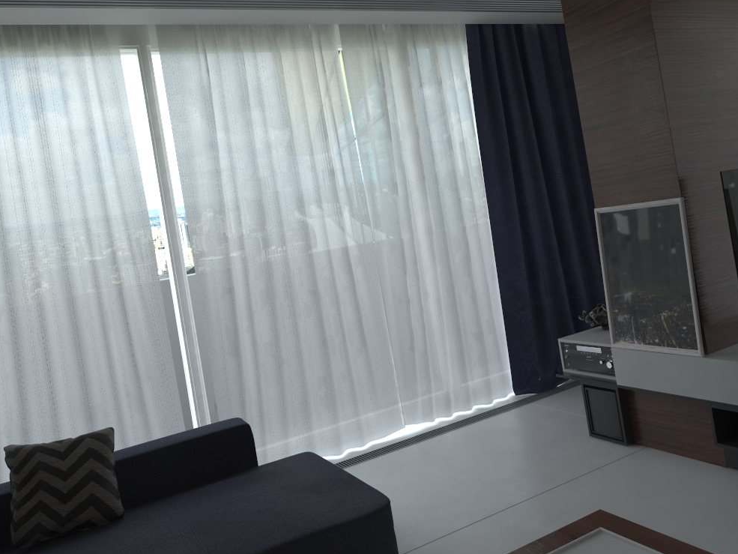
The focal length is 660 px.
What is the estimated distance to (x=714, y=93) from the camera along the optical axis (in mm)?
3032

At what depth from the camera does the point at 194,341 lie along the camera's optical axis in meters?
3.72

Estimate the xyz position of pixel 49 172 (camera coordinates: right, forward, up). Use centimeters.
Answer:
(-160, 326, 52)

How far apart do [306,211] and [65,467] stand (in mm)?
1876

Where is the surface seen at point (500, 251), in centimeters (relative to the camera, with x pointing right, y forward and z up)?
(90, 454, 18)

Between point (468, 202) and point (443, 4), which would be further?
point (468, 202)

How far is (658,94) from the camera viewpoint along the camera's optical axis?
2897 mm

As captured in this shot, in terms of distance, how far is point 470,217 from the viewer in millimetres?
4461

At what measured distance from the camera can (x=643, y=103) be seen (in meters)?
2.98

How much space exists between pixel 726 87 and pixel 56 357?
3509 millimetres

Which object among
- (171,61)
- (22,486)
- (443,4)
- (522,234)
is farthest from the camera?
(522,234)

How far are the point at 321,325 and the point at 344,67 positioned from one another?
170 cm

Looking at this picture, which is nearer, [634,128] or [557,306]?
[634,128]

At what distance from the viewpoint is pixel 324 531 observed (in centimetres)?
237

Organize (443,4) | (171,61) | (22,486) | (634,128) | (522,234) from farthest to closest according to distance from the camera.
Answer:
(522,234) → (443,4) → (171,61) → (634,128) → (22,486)

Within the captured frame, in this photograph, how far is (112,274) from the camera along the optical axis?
3432 millimetres

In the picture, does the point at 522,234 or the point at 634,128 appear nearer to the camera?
the point at 634,128

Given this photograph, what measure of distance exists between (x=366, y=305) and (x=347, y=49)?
160cm

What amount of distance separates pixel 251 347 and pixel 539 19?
3008 mm

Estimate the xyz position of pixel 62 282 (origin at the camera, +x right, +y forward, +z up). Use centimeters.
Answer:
(-153, 331, -3)

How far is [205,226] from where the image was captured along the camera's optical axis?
12.0 ft

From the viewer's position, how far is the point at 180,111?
3.55m

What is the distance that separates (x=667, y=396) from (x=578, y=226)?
1997 mm
